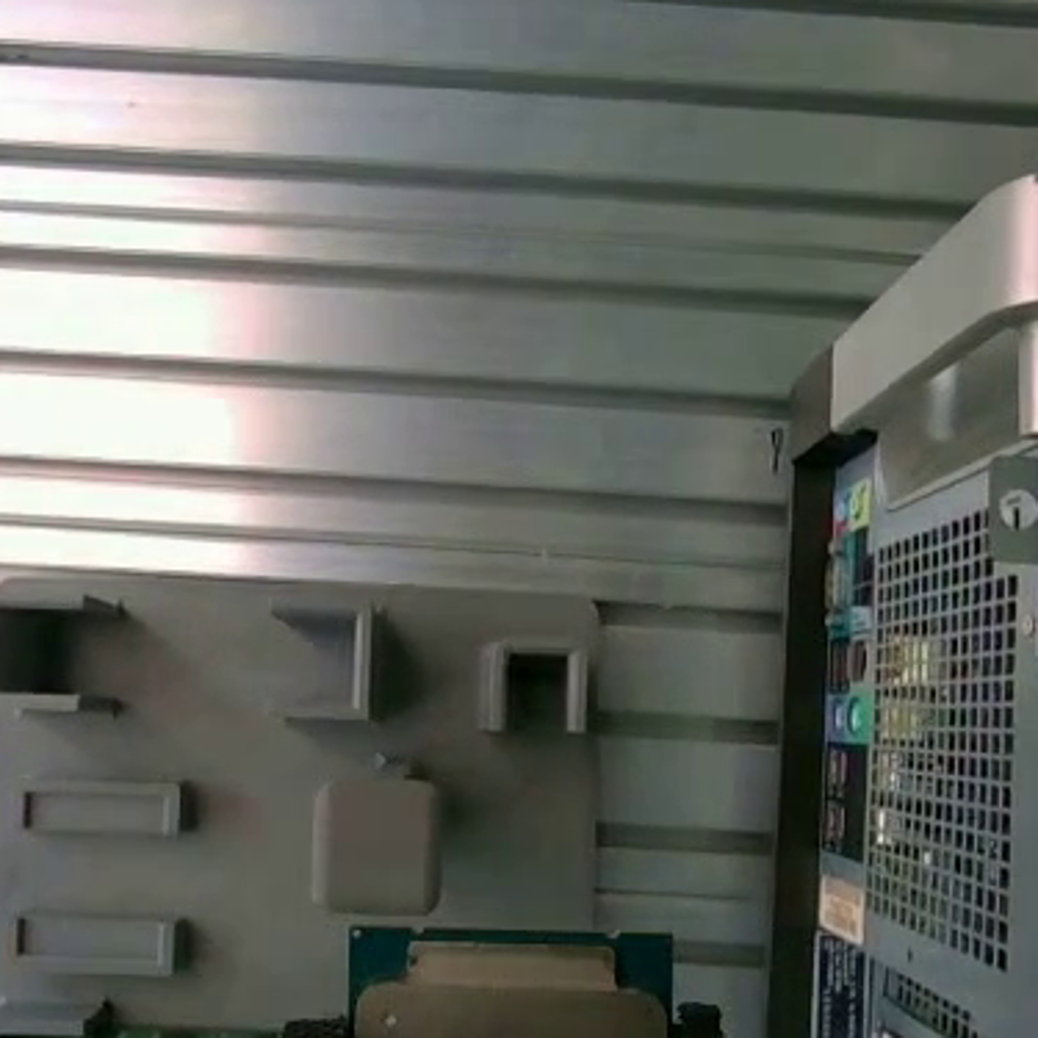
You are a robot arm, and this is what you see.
The grey holder block @ (535, 676) — how wide is it in reality?
1) 1.4 inches
2) 0.7 inches
-> 1
How far from the camera would you say the grey holder block @ (535, 676) is?
1) 1.5 inches
2) 3.3 inches
3) 7.0 inches
4) 15.0 inches
-> 4
